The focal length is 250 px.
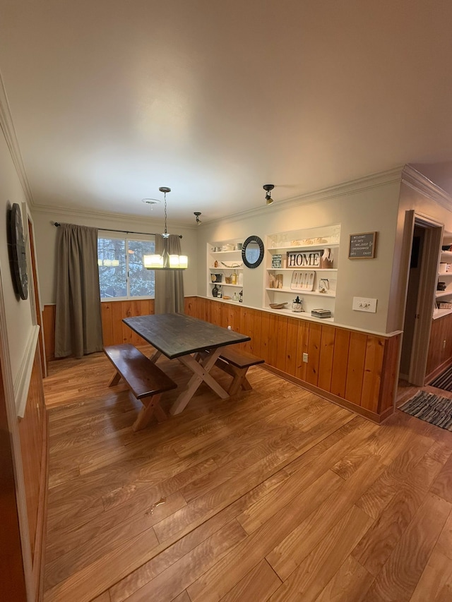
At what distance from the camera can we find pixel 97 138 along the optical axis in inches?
70.2

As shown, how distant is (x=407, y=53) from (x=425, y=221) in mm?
1962

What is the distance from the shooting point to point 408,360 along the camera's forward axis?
332cm

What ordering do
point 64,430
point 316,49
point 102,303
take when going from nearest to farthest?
1. point 316,49
2. point 64,430
3. point 102,303

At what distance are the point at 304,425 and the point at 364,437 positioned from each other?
0.51 meters

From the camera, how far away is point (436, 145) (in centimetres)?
176

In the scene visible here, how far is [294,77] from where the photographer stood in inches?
46.5

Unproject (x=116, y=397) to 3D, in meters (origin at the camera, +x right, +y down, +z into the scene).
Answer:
(-1.24, 1.10, 2.84)

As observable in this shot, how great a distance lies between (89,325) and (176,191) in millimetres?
2651

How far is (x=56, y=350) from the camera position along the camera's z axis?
12.6 ft

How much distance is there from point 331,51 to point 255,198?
88.5 inches

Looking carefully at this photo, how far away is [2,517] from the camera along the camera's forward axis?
2.79ft

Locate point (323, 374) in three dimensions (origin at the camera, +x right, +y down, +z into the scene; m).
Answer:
(1.15, 0.86, 2.92)

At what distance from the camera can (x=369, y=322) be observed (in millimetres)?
2471

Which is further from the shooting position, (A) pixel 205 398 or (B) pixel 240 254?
(B) pixel 240 254

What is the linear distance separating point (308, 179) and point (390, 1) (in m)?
1.71

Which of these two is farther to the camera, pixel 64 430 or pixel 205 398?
pixel 205 398

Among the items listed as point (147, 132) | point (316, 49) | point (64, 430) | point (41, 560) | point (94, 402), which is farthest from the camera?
point (94, 402)

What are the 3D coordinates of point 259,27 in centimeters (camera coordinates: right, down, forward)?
(13, -103, 94)

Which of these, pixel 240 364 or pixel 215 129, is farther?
pixel 240 364

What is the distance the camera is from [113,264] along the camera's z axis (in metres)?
4.45

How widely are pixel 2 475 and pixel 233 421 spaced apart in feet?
6.10

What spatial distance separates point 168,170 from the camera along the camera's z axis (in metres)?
2.34
